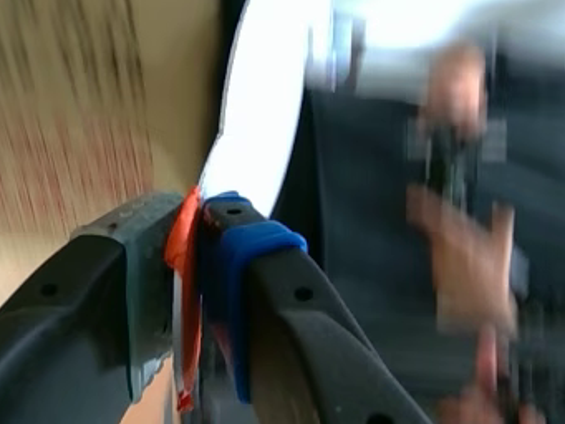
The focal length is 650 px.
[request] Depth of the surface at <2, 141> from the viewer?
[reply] 6.2 inches
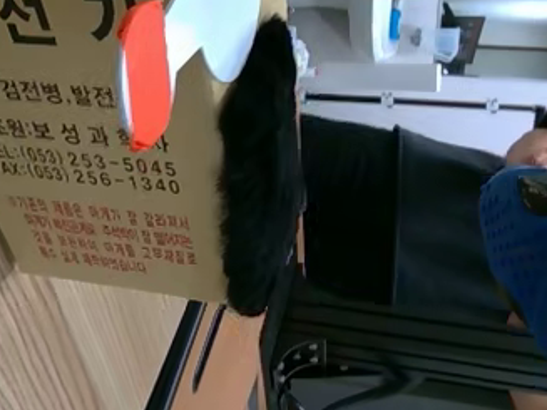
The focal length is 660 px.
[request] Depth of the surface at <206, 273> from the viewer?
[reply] 9.8 inches
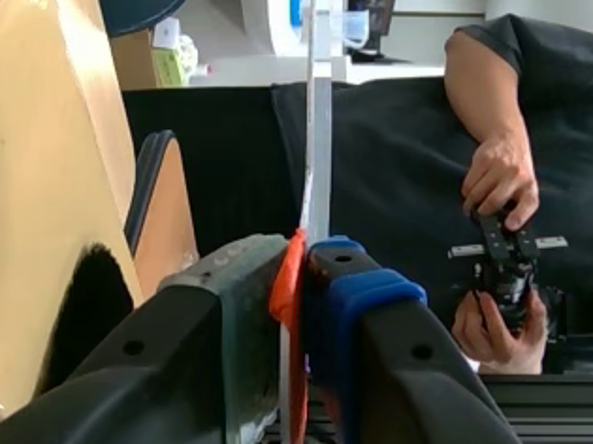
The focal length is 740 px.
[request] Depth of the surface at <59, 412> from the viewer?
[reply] 3.0 inches
